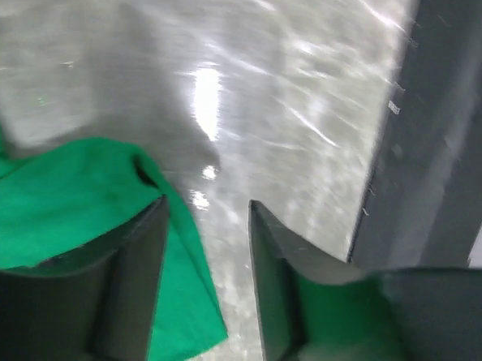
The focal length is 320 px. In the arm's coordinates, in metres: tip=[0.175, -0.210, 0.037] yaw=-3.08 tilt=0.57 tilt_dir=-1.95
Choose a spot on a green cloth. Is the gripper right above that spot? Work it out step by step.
Green cloth: pixel (32, 208)
Where the gripper would land: (196, 180)
Error right in the image: about -0.083 m
Error up in the image: about -0.004 m
Image right, in the arm's axes = (cos(yaw), sin(yaw)) = (cos(-3.08), sin(-3.08)) = (-0.998, -0.062)
Image up, in the arm's axes = (-sin(yaw), cos(yaw)) = (0.062, -0.998)
Move = error right * image right + error up * image up = -0.083 * (-0.998, -0.062) + (-0.004) * (0.062, -0.998) = (0.083, 0.009) m
Goal = tip + move = (0.175, -0.210) + (0.083, 0.009) = (0.258, -0.201) m
Distance to move = sqrt(0.083^2 + 0.009^2) = 0.083 m
Lined up (within 0.02 m)? 0.083 >= 0.02, so no
